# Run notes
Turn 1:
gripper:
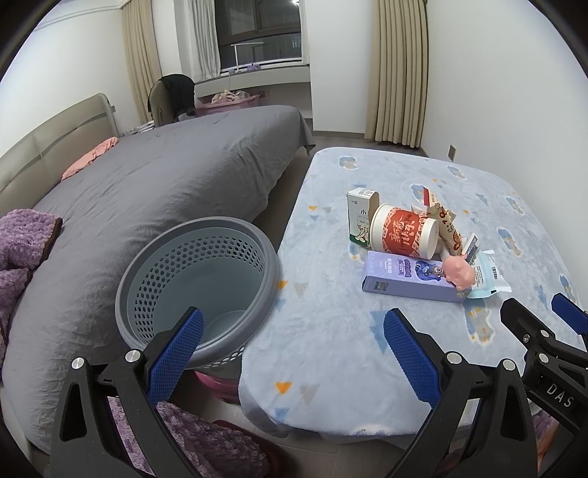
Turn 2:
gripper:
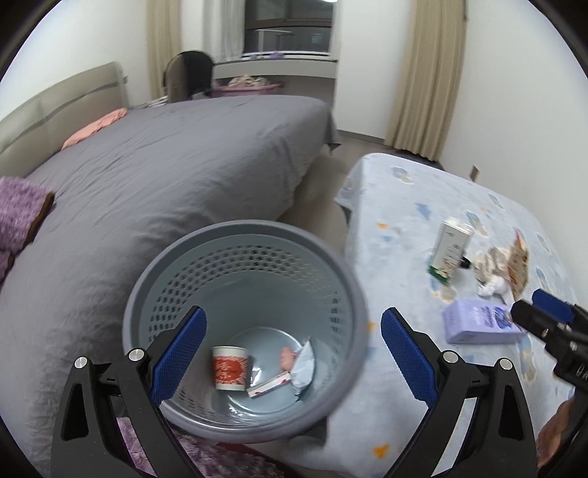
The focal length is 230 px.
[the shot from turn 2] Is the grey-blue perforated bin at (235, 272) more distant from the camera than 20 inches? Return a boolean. false
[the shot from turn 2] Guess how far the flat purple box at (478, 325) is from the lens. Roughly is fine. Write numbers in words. seven inches
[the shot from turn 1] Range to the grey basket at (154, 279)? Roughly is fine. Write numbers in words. fourteen inches
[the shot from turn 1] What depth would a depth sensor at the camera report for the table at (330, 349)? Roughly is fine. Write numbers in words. nine inches
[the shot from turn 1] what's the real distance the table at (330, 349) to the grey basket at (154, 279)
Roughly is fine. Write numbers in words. thirteen inches
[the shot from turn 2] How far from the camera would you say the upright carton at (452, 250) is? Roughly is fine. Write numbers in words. nine inches
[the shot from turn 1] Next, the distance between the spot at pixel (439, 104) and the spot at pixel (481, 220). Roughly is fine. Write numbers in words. fifty-eight inches
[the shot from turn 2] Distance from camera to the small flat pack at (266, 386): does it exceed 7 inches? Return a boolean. true
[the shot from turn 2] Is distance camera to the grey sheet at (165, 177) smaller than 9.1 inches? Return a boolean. false
